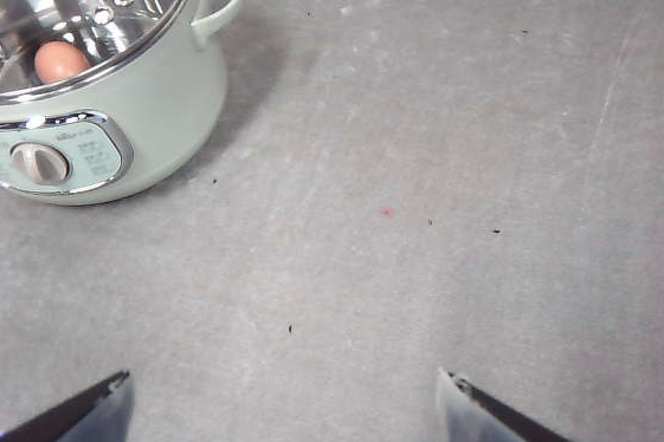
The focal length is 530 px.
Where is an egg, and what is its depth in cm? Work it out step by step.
Pixel: (62, 58)
Opposite edges: (36, 68), (81, 51)
Apparent span = √((81 − 36)² + (68 − 51)²) = 48 px
Actual span ≈ 4.1 cm
Distance from the camera = focal length × actual span / apparent span = 530 × 4.1 / 48 = 45.3 cm
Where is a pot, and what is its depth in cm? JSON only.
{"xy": [68, 106], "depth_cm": 36.7}
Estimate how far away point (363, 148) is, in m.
0.484
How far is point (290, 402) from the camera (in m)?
0.383
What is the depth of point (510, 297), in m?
0.404
